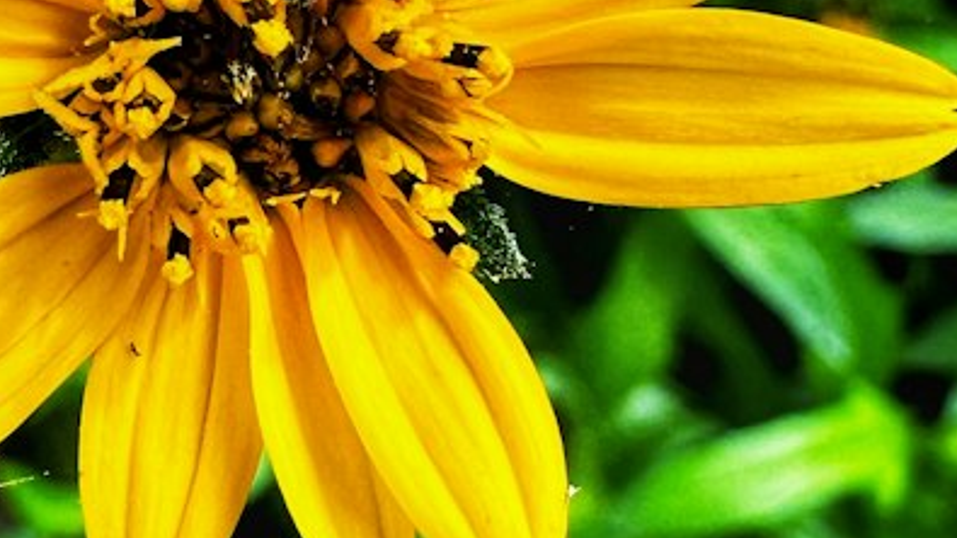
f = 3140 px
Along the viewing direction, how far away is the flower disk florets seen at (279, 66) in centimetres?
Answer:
11.0 centimetres
